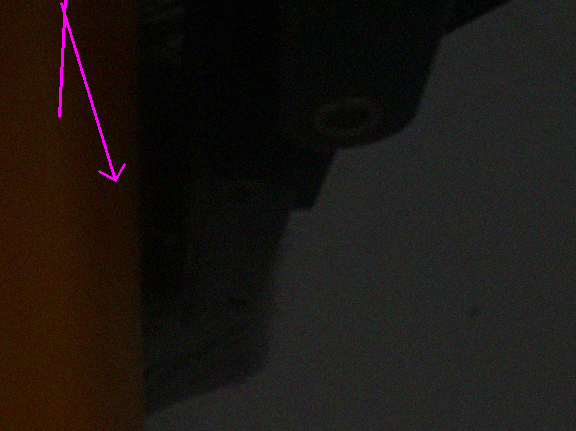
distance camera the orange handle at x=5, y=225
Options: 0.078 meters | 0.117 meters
0.078 meters
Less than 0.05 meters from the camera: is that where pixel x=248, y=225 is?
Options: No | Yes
No
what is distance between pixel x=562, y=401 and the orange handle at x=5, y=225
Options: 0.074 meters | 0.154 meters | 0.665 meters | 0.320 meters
0.154 meters
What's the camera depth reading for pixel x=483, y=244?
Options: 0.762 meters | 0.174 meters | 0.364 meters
0.174 meters
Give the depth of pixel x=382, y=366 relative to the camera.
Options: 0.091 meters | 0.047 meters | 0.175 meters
0.175 meters
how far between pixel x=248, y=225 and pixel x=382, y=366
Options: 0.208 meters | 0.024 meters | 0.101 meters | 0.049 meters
0.101 meters
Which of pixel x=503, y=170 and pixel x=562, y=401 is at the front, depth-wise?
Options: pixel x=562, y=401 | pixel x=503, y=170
pixel x=503, y=170
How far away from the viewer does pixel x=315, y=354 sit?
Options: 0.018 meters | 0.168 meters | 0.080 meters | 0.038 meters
0.168 meters
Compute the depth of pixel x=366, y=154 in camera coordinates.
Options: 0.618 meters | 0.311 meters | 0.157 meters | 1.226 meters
0.157 meters
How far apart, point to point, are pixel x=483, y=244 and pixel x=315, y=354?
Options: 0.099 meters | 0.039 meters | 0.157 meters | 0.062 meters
0.039 meters
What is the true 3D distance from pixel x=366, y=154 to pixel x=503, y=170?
0.029 meters
